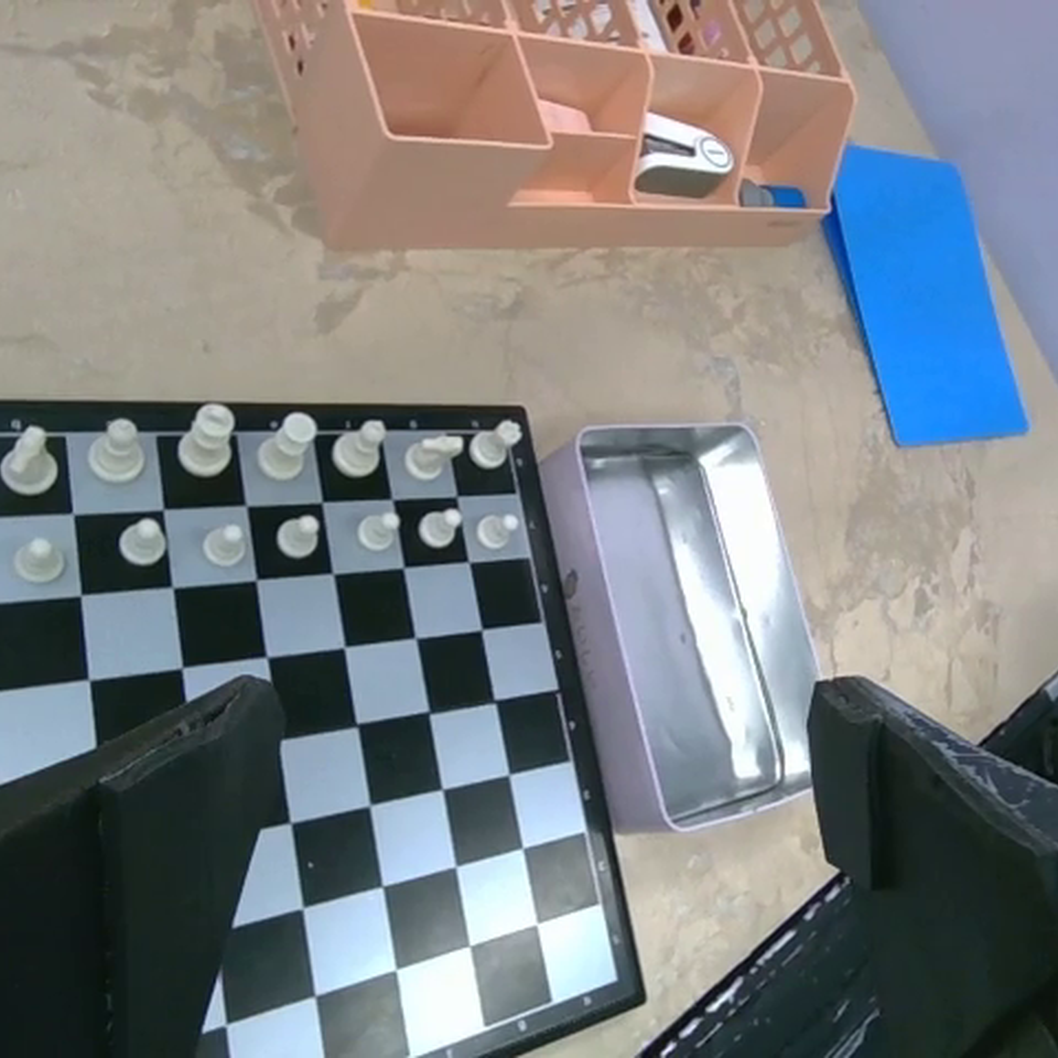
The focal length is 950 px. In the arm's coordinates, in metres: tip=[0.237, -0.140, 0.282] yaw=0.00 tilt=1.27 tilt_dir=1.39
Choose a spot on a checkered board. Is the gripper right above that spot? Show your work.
Checkered board: pixel (430, 920)
Going straight down, the gripper lands at: (236, 833)
Error right in the image ≈ 0.076 m
Error up in the image ≈ -0.030 m
Image right, in the arm's axes = (cos(yaw), sin(yaw)) = (cos(0.00), sin(0.00)) = (1.000, 0.000)
Image up, in the arm's axes = (-sin(yaw), cos(yaw)) = (0.000, 1.000)
Move = error right × image right + error up × image up = 0.076 × (1.000, 0.000) + (-0.030) × (0.000, 1.000) = (0.076, -0.030) m
Target = tip + move = (0.237, -0.140) + (0.076, -0.030) = (0.313, -0.170) m
Distance to move = √(0.076² + (-0.030)²) = 0.082 m
Lined up (within 0.02 m)? 0.082 ≥ 0.02, so no
